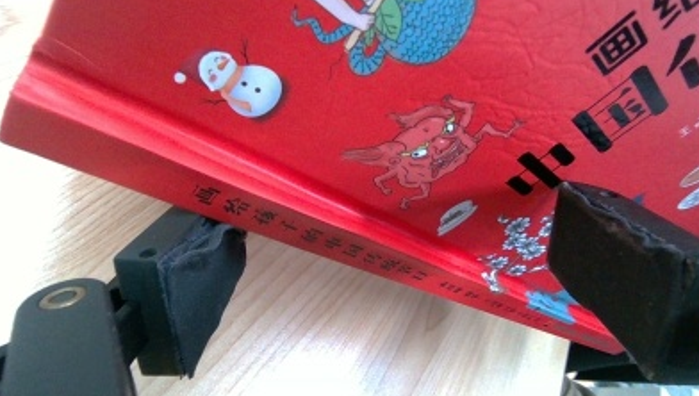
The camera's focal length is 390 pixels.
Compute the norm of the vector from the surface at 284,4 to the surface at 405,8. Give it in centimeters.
2.0 cm
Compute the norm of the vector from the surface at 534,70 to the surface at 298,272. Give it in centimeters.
13.8 cm
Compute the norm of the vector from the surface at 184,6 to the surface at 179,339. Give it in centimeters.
5.6 cm
